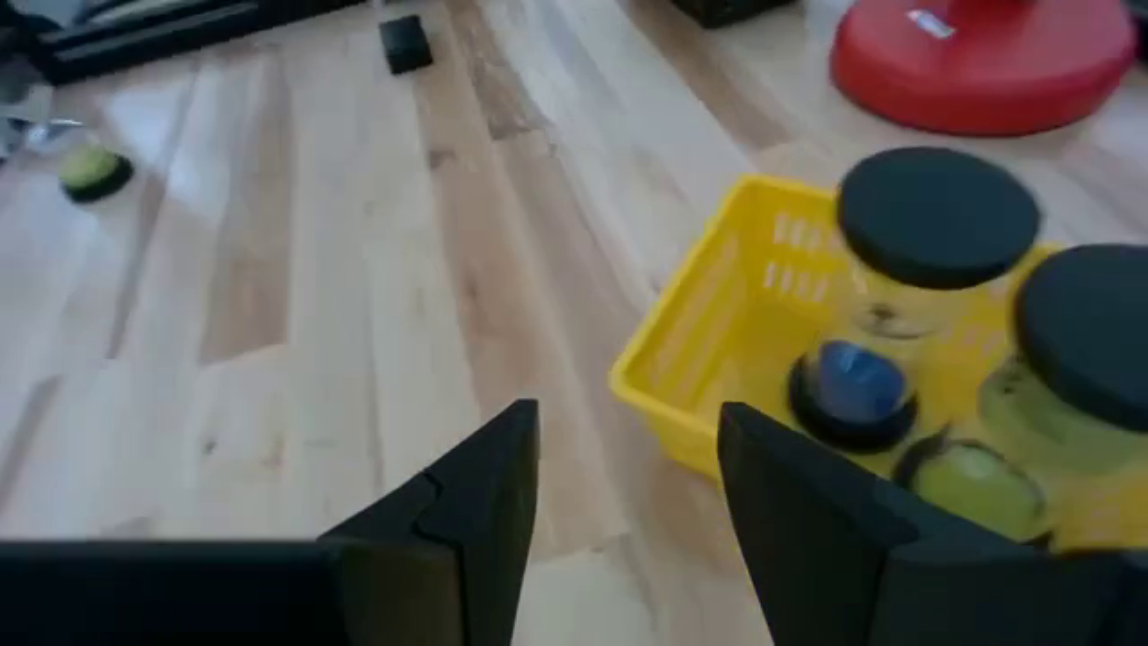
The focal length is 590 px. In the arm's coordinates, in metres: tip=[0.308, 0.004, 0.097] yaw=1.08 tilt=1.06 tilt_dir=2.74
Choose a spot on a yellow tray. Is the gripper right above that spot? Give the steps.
Yellow tray: pixel (720, 386)
Spot straight below the gripper: (657, 596)
Error right in the picture: about 0.032 m
Error up in the picture: about 0.077 m
Picture right, in the arm's axes = (cos(yaw), sin(yaw)) = (cos(1.08), sin(1.08)) = (0.471, 0.882)
Picture up, in the arm's axes = (-sin(yaw), cos(yaw)) = (-0.882, 0.471)
Move = error right * picture right + error up * picture up = 0.032 * (0.471, 0.882) + 0.077 * (-0.882, 0.471) = (-0.053, 0.064) m
Goal = tip + move = (0.308, 0.004) + (-0.053, 0.064) = (0.255, 0.068) m
Length of the move = sqrt((-0.053)^2 + 0.064^2) = 0.083 m
Lined up (within 0.02 m)? 0.083 >= 0.02, so no
